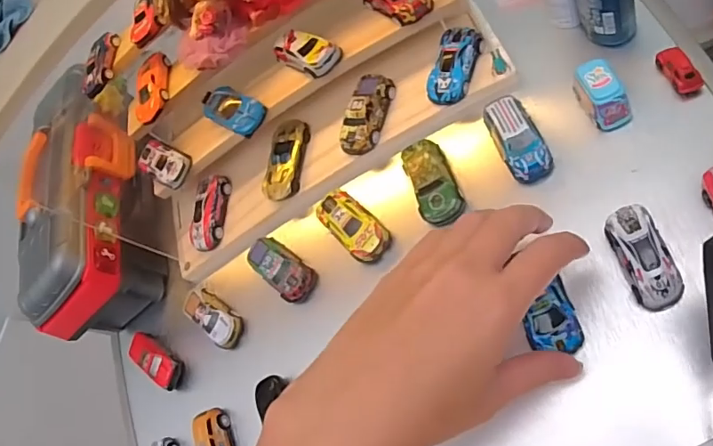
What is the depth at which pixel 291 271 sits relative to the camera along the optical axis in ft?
1.339

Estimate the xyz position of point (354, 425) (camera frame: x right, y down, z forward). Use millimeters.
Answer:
(-3, 82, 215)

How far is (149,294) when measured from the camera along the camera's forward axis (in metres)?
0.481

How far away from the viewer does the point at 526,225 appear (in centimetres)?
28.4

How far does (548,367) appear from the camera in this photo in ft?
0.881

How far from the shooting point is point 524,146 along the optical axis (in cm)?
34.4

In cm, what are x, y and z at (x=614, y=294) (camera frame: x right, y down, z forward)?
(15.7, 4.1, 30.5)

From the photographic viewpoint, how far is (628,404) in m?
0.279

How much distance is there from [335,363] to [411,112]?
237mm

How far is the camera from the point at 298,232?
0.443 metres

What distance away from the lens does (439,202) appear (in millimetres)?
366

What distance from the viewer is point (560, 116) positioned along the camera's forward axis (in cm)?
36.9

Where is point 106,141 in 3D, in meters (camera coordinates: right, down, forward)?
(-0.250, -0.087, 0.494)
